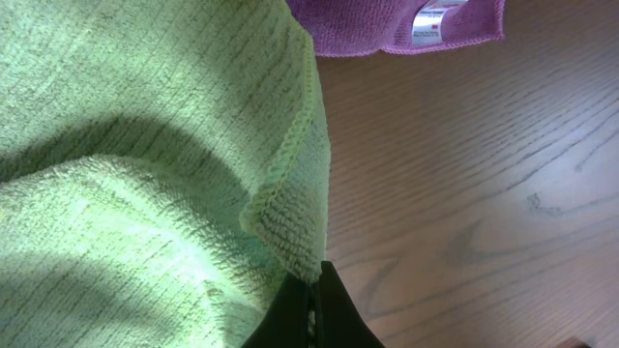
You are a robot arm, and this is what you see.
The spot at (582, 142) and the spot at (257, 133): which one is nearer to the camera?
=> the spot at (257, 133)
Measured from the camera, is the spot at (508, 180) farther than the spot at (354, 48)? Reply YES or NO.
=> YES
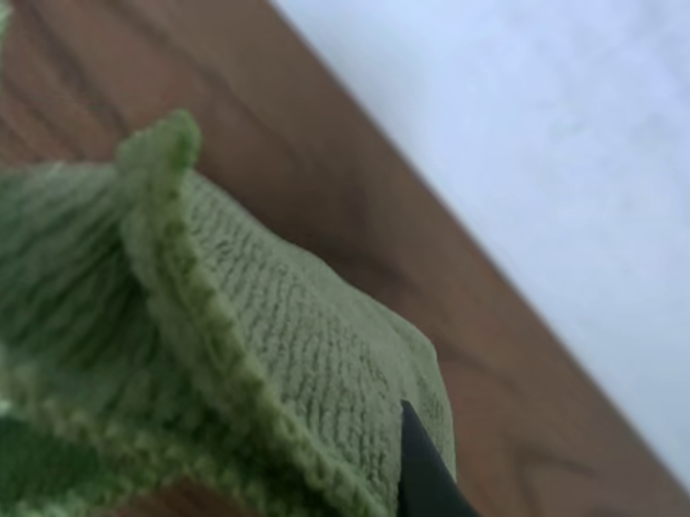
The spot at (433, 55) and the spot at (28, 155): which one is nearer to the camera?
=> the spot at (28, 155)
Measured from the camera, is the spot at (312, 131) farther than the spot at (381, 473)? Reply YES or NO.
=> YES
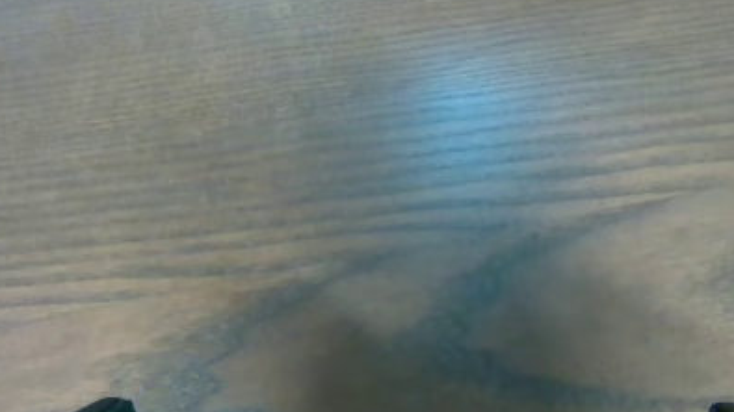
The spot at (166, 145) and the spot at (480, 247): which one is nearer to the camera?
=> the spot at (480, 247)
Measured from the camera, is the spot at (385, 108) farther than the spot at (528, 401)? Reply YES or NO.
=> YES
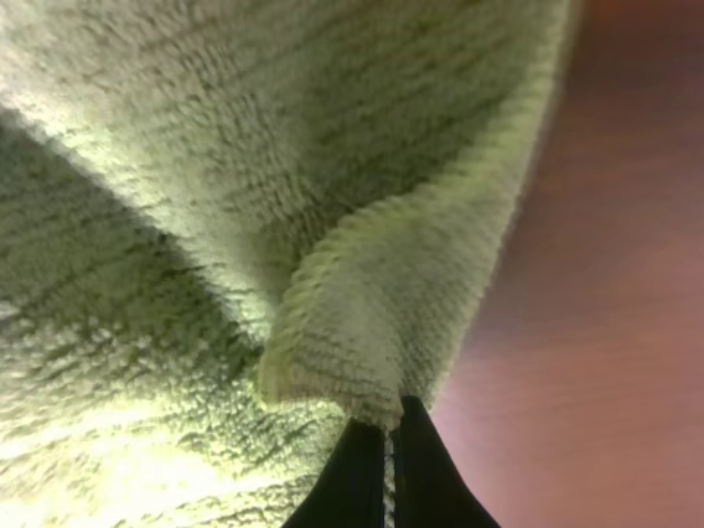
The spot at (116, 497) and the spot at (97, 110): which one is nearer to the camera?
=> the spot at (97, 110)
Measured from the camera, is the spot at (258, 147) farther than the spot at (615, 367)? Reply YES or NO.
=> NO
